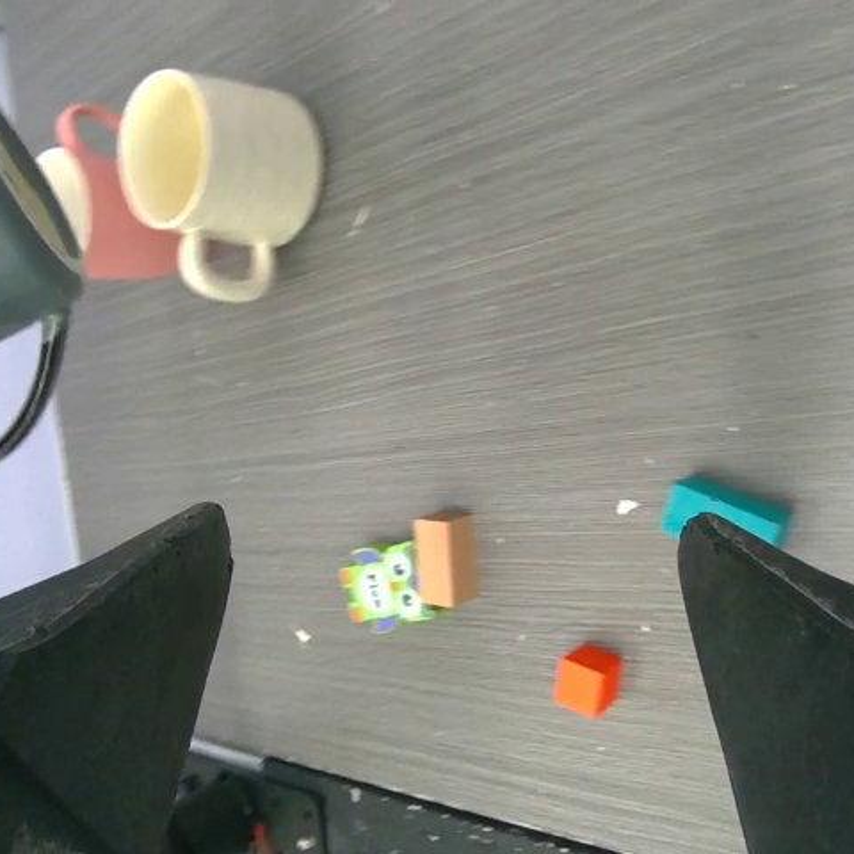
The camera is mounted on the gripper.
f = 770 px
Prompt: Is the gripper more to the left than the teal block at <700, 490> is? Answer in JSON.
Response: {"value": true}

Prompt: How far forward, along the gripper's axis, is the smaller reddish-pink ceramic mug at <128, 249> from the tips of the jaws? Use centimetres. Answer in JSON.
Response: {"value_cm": 33.9}

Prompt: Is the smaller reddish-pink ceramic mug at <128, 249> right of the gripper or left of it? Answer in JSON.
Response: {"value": "left"}

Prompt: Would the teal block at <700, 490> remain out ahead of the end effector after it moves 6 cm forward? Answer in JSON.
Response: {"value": true}

